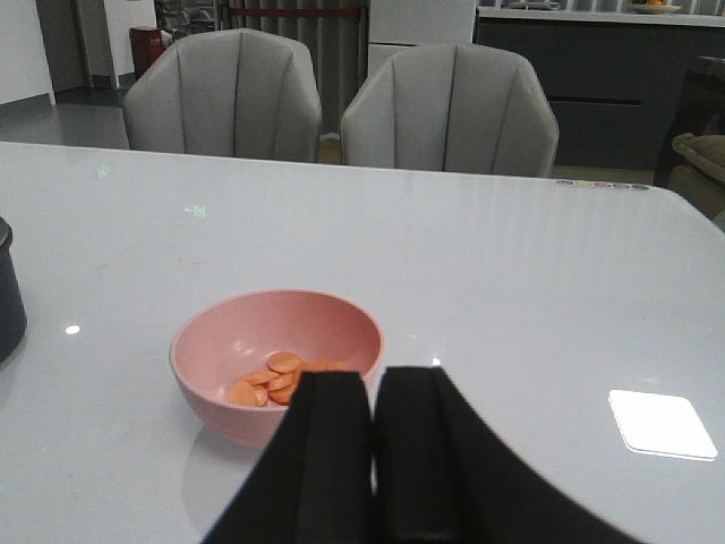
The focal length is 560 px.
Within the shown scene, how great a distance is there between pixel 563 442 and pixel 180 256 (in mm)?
419

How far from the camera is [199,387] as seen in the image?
368 mm

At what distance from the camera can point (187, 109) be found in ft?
4.50

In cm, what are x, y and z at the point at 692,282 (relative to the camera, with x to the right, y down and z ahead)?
(34.7, 2.5, 58.6)

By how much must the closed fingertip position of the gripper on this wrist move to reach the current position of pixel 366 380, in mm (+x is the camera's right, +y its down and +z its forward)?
(1, 39, 211)

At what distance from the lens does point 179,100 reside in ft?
4.46

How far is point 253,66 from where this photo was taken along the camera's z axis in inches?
53.80

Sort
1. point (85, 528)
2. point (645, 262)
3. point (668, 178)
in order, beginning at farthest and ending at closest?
point (668, 178) > point (645, 262) > point (85, 528)

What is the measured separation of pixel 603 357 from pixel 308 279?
0.915 feet

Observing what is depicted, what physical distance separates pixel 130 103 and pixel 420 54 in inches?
26.80

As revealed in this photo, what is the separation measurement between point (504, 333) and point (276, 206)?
0.38 meters

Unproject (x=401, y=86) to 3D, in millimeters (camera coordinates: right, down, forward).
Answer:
(97, -395, 1281)

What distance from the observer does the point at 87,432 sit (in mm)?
364

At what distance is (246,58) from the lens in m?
1.38

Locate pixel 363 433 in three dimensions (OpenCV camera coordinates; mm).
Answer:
(1, 28, 91)

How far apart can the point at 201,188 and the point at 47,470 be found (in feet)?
1.73

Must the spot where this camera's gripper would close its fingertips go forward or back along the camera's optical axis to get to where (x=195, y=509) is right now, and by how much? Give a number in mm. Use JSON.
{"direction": "forward", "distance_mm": 196}

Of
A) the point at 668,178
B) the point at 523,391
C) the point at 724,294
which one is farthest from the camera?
the point at 668,178

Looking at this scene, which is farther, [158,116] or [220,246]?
[158,116]

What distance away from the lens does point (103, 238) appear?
637 mm

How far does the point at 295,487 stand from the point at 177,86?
1418mm

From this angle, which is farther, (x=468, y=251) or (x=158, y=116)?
(x=158, y=116)

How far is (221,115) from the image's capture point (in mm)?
1391

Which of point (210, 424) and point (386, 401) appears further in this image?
point (210, 424)

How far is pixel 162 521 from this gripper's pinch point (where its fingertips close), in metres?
0.24

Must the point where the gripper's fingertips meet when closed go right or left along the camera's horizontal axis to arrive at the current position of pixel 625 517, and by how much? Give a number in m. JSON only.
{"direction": "right", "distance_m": 0.148}

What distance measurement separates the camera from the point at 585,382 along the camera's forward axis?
42.9cm
